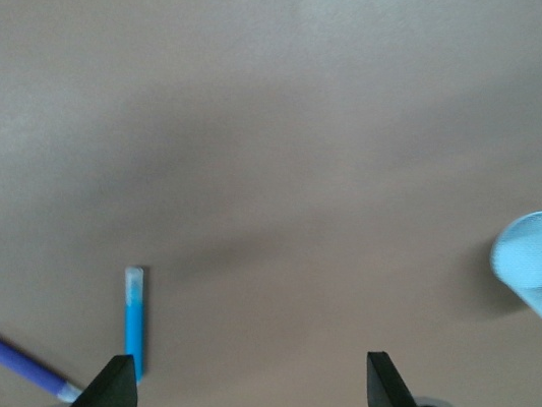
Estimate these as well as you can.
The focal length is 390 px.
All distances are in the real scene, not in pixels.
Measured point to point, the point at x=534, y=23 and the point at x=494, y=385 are 36.1 cm apart.
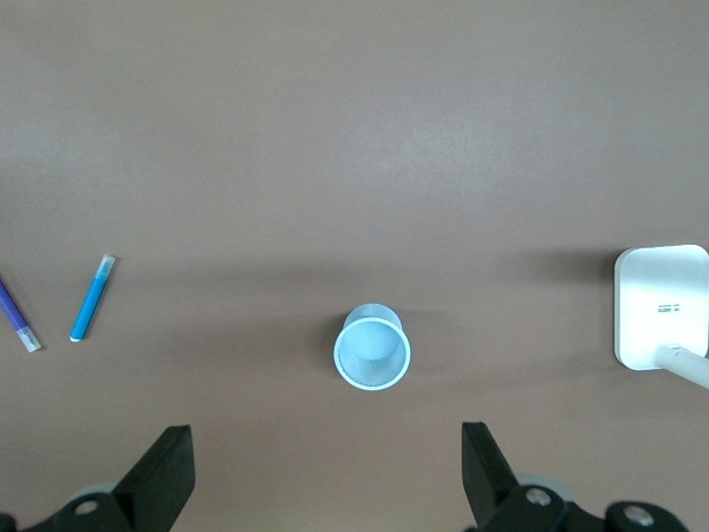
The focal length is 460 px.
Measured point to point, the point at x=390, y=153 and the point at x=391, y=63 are 11.3 cm apart.
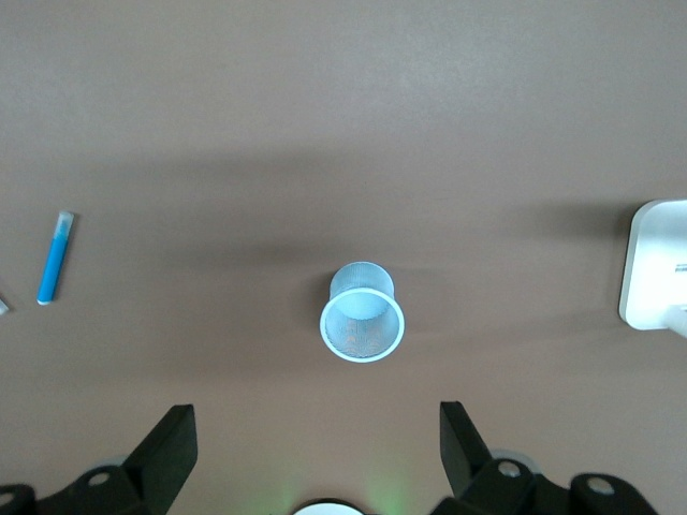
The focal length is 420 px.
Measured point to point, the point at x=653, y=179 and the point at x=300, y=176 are 41.5 cm apart.
